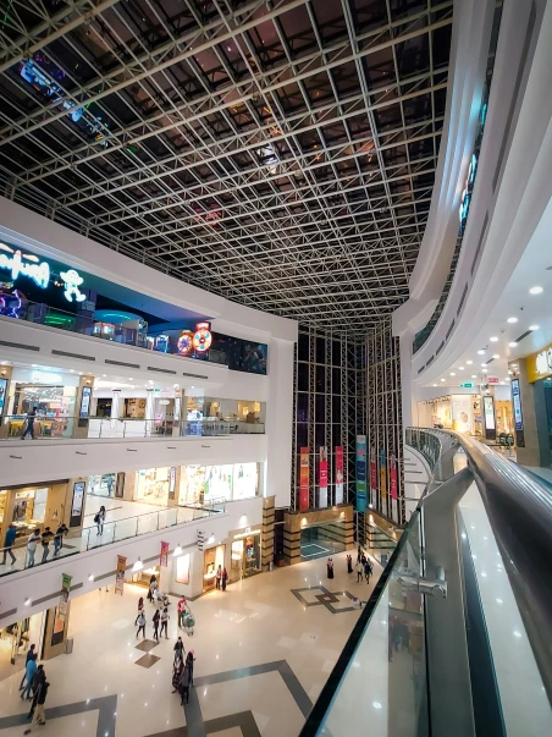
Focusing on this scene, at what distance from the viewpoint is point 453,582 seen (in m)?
2.52

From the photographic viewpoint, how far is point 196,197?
15895mm

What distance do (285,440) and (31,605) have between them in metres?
16.7

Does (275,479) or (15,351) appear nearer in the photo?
(15,351)

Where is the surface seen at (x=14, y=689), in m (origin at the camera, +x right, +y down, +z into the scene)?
(-7.37, 8.99, 12.86)

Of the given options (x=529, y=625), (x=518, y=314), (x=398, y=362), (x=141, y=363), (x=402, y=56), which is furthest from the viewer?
(x=398, y=362)

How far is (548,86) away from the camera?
407cm

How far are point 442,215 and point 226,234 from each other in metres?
9.31

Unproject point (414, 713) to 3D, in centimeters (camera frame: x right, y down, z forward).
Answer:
(54, 133, 181)

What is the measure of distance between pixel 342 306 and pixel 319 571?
16.1 meters

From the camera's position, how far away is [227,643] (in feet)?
53.7

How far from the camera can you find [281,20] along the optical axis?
946 cm

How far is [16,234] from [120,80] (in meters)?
5.95

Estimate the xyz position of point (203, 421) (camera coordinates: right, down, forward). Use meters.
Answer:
(-3.47, 2.44, 21.16)

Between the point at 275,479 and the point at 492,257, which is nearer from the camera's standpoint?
the point at 492,257

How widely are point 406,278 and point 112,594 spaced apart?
821 inches

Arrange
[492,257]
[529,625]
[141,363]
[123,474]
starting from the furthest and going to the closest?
[123,474], [141,363], [492,257], [529,625]

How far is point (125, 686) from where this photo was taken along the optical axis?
43.6 ft

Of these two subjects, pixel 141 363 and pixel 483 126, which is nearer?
pixel 483 126

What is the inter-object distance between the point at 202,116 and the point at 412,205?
8.72 m

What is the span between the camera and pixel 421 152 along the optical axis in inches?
540

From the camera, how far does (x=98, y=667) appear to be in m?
14.2

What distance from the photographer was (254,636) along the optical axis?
668 inches
